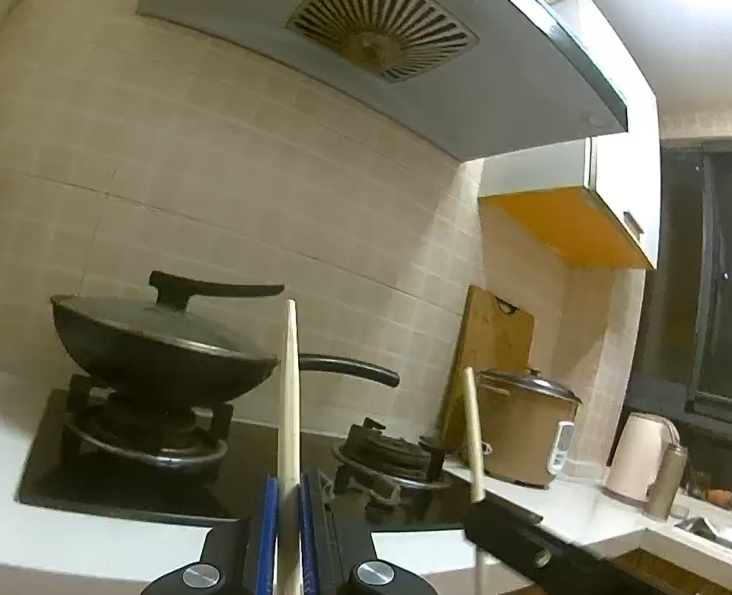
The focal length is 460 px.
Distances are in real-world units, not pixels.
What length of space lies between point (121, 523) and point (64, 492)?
0.196ft

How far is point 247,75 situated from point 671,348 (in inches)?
65.84

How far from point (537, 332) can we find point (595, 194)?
0.583 m

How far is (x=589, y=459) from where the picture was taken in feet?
4.401

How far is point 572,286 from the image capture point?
4.955ft

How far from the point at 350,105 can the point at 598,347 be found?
1058 mm

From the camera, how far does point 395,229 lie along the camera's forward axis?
3.581ft

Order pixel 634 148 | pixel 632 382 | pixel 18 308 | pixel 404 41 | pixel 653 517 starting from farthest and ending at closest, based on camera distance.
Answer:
pixel 632 382 → pixel 634 148 → pixel 653 517 → pixel 404 41 → pixel 18 308

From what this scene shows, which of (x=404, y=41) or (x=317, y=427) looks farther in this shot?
(x=317, y=427)

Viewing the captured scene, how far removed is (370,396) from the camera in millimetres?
1063

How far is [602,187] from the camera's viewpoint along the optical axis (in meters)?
0.987

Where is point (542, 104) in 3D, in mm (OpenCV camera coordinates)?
(382, -416, 850)

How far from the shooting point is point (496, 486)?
861 mm

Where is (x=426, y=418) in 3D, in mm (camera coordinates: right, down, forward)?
(165, 315, 1166)

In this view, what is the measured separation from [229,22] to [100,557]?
0.953 metres

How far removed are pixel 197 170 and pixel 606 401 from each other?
4.624 feet

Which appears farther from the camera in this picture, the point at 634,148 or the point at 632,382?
the point at 632,382

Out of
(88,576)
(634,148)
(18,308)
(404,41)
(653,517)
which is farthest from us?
(634,148)

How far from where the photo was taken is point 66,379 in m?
0.681

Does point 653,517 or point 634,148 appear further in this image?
point 634,148

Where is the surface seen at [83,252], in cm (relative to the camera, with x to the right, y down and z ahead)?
(-50.2, -10.0, 70.4)

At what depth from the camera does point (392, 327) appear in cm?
109.3

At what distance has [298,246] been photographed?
37.33 inches
